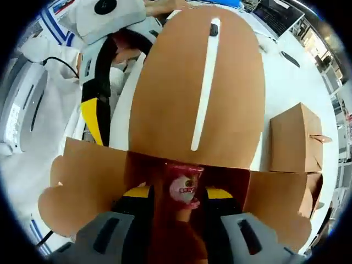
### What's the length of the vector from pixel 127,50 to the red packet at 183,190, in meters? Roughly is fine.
0.19 meters

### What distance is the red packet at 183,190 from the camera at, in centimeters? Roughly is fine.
12 centimeters

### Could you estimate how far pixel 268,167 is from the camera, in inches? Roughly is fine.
6 inches

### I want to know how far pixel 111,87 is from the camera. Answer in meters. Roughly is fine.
0.32 meters

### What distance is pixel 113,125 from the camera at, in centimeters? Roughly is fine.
17 centimeters

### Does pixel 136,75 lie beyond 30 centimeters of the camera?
No

